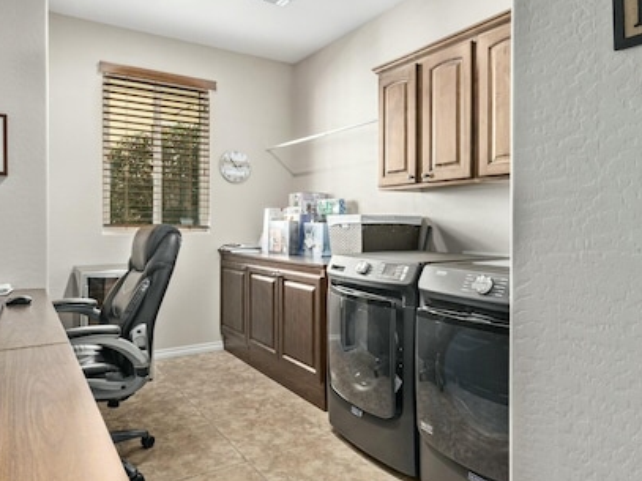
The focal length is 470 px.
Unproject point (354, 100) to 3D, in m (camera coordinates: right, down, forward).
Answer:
(0.26, -1.14, 3.82)

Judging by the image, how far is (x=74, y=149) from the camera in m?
3.57

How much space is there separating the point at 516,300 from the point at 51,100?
360 cm

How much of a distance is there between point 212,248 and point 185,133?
40.6 inches

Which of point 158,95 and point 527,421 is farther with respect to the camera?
point 158,95

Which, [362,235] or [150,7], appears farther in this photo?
[150,7]

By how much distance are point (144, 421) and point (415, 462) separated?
157cm

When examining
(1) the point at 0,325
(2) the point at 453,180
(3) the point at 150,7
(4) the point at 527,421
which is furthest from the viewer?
(3) the point at 150,7

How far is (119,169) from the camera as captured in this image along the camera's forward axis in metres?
3.78

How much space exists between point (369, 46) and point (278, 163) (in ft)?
4.62

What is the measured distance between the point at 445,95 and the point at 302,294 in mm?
1492

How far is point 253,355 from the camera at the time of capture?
374 cm

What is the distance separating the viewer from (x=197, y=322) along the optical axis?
4.14 metres

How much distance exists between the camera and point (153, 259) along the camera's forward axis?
218 cm

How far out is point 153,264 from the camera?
2.17m

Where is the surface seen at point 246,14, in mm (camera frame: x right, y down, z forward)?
(-560, -1695, 3501)

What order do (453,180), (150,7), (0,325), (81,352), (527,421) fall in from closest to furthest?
(527,421)
(0,325)
(81,352)
(453,180)
(150,7)

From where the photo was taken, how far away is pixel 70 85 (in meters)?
3.54

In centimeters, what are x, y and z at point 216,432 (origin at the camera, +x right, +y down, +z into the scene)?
(-58, 106, 262)

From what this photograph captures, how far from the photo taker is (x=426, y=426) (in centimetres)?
203

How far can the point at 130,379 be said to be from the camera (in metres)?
2.02

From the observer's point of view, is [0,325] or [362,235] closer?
[0,325]

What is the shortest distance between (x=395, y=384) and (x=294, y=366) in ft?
3.78
